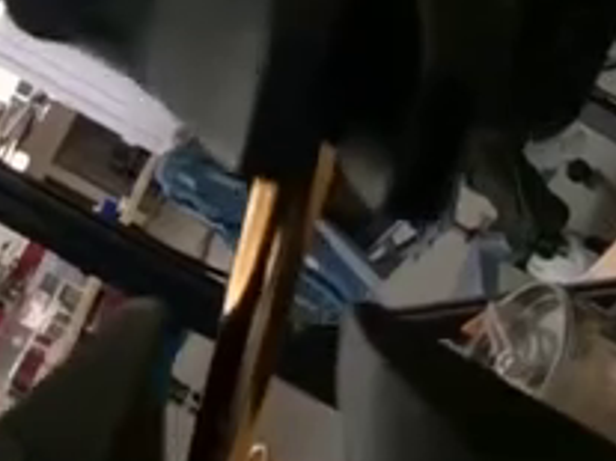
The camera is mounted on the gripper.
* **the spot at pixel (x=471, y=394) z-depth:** 84 millimeters.
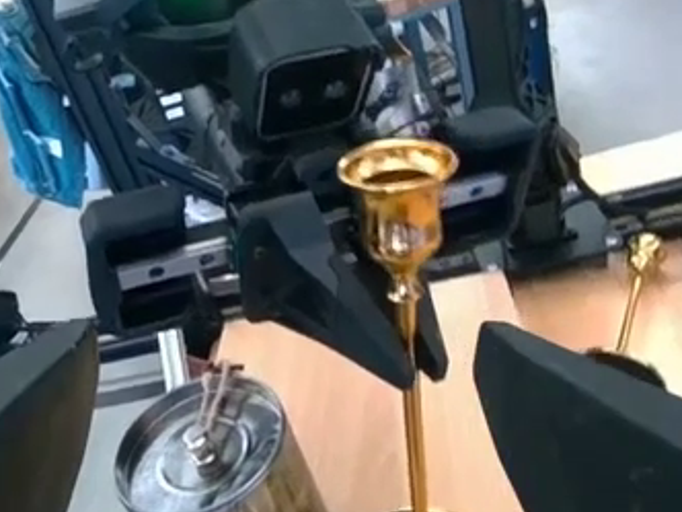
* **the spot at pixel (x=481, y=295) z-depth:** 444 millimeters.
